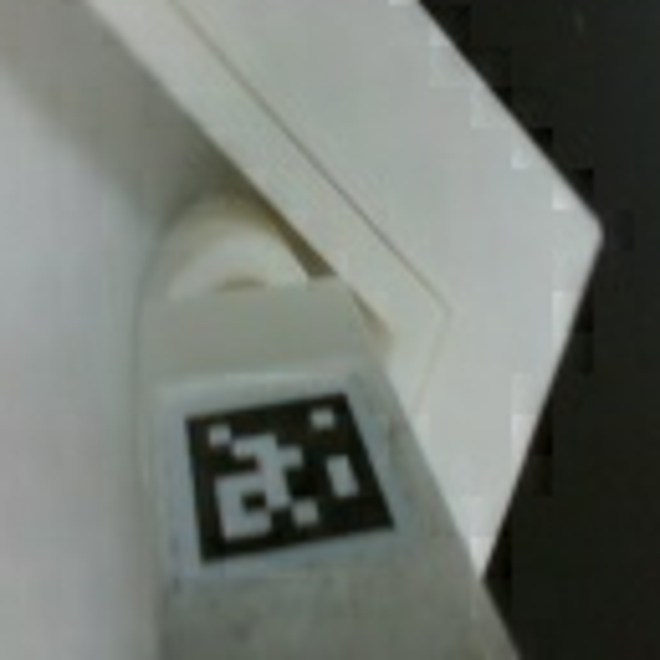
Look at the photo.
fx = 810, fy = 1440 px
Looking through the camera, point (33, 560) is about 5.8 inches away.
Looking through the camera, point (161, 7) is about 4.6 inches away.
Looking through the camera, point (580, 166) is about 6.7 inches away.
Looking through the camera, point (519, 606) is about 7.0 inches away.
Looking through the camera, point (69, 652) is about 5.9 inches away.
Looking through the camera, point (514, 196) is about 5.3 inches away.
